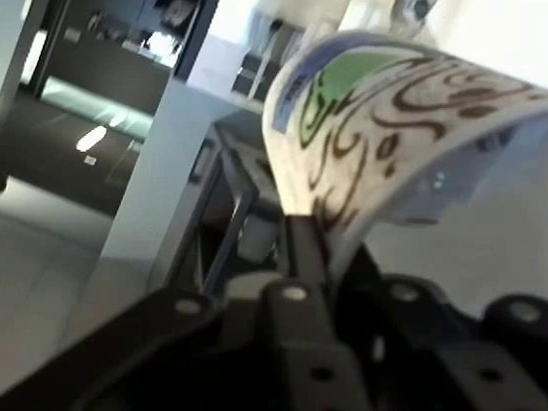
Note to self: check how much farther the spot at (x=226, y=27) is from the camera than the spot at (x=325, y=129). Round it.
Around 291 centimeters
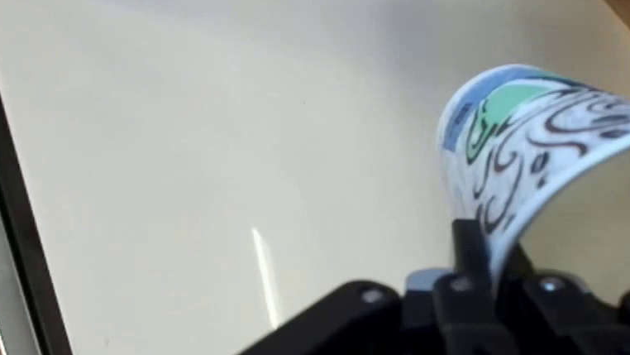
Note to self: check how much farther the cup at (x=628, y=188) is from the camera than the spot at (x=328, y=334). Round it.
Around 8 centimeters
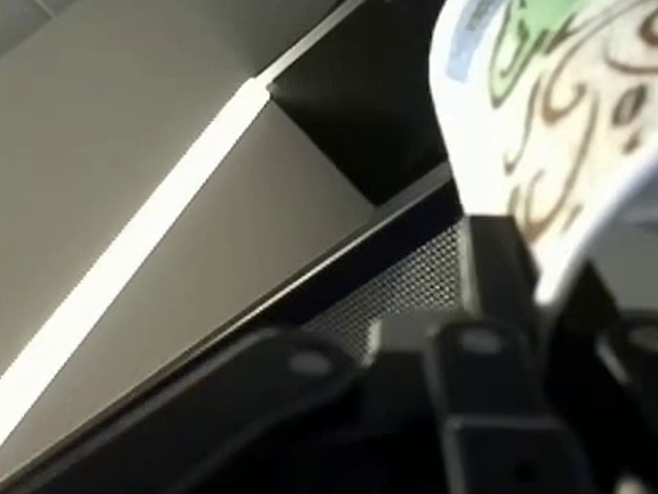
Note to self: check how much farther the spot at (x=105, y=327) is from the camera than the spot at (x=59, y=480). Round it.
Around 128 centimeters
